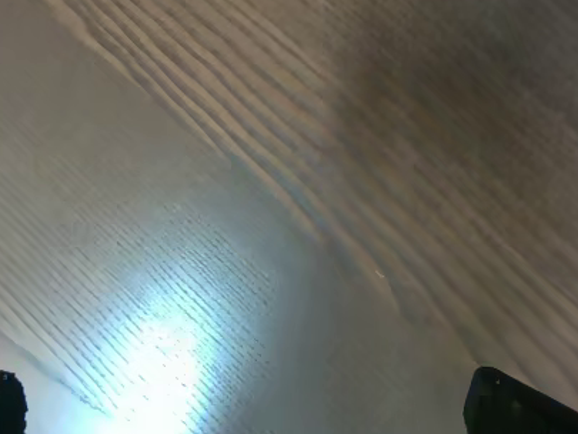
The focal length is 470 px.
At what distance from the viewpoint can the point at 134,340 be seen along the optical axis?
0.29 meters

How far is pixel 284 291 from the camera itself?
289mm

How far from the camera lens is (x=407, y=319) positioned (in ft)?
0.95

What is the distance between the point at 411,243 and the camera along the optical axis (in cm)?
28.6

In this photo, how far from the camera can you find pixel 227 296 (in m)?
0.29

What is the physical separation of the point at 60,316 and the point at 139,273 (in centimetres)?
6.4

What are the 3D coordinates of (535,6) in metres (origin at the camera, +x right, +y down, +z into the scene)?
(0.136, -0.117, 0.277)

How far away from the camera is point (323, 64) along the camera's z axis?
0.924ft

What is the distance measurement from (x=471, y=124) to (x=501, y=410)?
8.83 inches

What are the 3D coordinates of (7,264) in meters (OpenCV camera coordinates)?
(-0.191, 0.032, 0.293)

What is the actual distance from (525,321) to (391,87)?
0.16 m

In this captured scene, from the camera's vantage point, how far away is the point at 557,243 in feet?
0.93

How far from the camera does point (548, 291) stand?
28.6 cm

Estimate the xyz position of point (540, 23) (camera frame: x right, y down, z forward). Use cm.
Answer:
(13.9, -10.8, 27.8)

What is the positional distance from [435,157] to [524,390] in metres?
0.21

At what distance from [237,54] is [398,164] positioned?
117 mm

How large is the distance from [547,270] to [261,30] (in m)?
0.22

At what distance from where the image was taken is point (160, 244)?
0.29 meters
